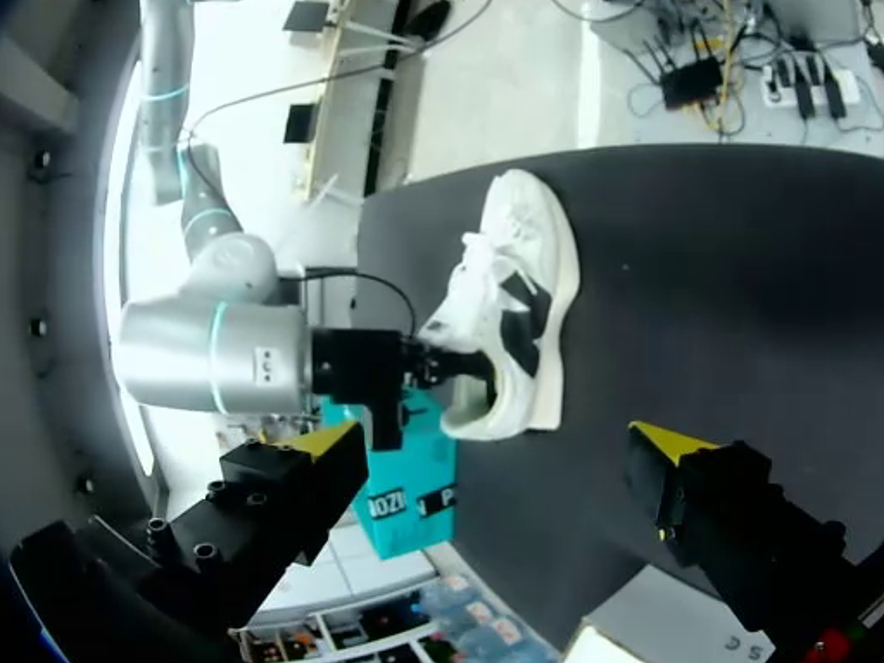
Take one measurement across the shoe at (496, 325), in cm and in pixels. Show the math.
Actual span ≈ 28.0 cm
Edge pixels: (480, 439), (519, 169)
Span in pixels = √((519 - 480)² + (439 - 169)²) = 273 px
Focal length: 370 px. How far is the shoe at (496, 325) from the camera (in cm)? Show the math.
Depth = focal length · actual span / span in pixels = 370 · 28.0 / 273 = 37.9 cm
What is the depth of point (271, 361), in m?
0.236
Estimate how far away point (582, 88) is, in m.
1.219
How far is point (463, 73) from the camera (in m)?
2.008
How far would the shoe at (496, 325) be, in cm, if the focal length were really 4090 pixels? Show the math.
Depth = focal length · actual span / span in pixels = 4090 · 28.0 / 273 = 419.5 cm
